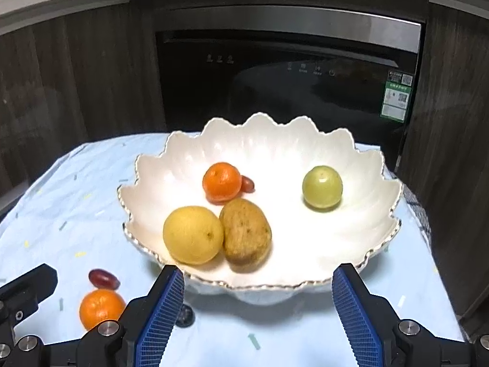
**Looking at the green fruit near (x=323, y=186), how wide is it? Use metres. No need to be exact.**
0.05 metres

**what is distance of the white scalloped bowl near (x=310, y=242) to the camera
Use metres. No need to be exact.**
Close to 0.30 metres.

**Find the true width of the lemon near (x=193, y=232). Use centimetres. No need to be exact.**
About 5 centimetres, judging by the image.

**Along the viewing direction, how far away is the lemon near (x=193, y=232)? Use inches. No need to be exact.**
Around 10 inches.

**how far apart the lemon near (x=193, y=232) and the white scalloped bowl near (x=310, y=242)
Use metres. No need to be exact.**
Best guess: 0.12 metres.

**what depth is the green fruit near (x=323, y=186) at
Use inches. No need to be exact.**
Depth: 12 inches.

